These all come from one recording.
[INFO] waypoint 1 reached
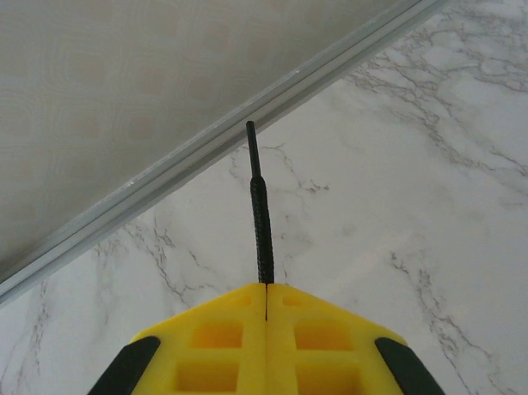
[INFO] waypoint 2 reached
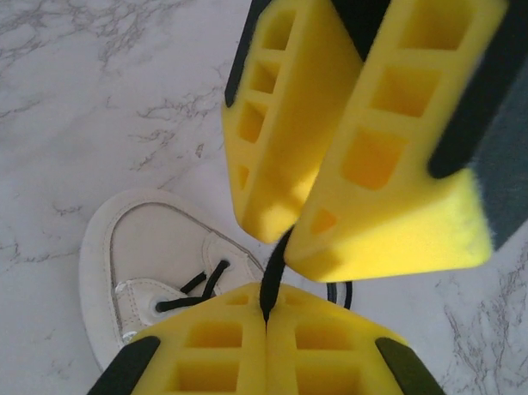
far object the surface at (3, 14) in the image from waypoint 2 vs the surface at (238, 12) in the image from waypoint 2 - the surface at (238, 12) in the image from waypoint 2
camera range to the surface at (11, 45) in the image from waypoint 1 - 0.207 m
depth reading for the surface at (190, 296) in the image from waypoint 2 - 0.153 m
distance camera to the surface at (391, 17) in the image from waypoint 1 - 0.326 m
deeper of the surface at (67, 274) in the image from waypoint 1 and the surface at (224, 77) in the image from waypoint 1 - the surface at (224, 77) in the image from waypoint 1
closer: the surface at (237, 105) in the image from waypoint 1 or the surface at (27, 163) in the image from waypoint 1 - the surface at (27, 163) in the image from waypoint 1
